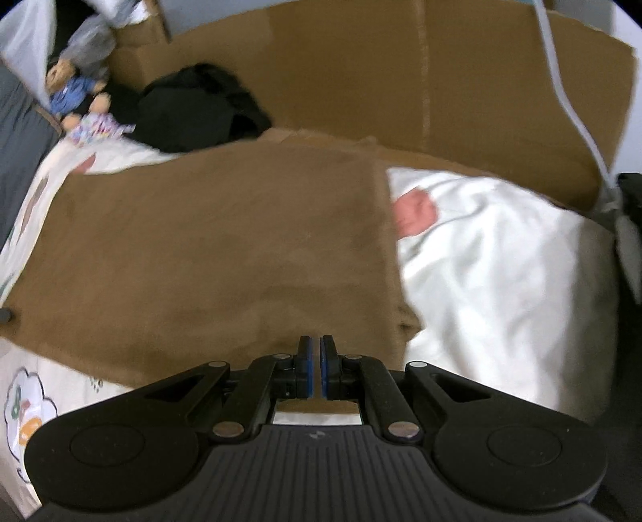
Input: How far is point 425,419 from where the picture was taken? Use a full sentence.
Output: The photo places point 425,419 at a depth of 6.9 cm.
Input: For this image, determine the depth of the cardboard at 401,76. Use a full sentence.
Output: As far as I can tell, the cardboard at 401,76 is 28.8 cm from the camera.
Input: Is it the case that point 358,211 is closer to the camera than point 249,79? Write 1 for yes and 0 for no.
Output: 1
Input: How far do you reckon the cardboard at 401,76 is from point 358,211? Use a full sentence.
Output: The distance separating the cardboard at 401,76 and point 358,211 is roughly 19.2 cm.
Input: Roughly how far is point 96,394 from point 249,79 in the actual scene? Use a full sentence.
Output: The real-world distance between point 96,394 and point 249,79 is approximately 51.1 cm.
